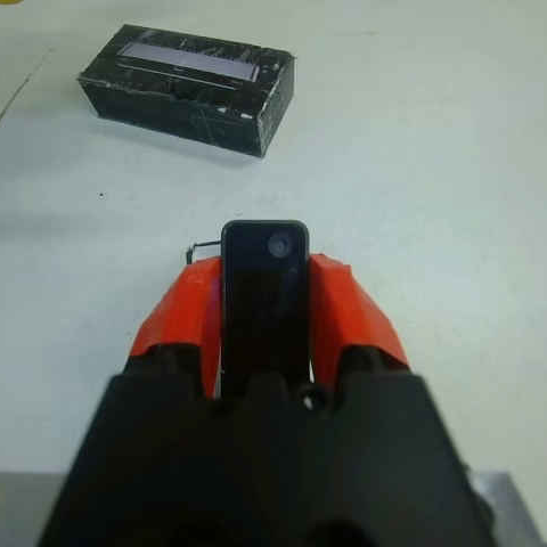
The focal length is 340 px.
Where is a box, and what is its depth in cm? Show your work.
Location: (204, 90)
Endpoints: (95, 59), (286, 107)
Size in the image = sqrt((286 - 95)^2 + (107 - 59)^2) = 197 px
Real size: about 11.1 cm
Depth = focal length * real size / size in the image = 340 * 11.1 / 197 = 19.2 cm
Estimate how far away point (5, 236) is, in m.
0.180
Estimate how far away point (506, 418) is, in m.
0.133
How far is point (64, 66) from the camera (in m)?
0.232
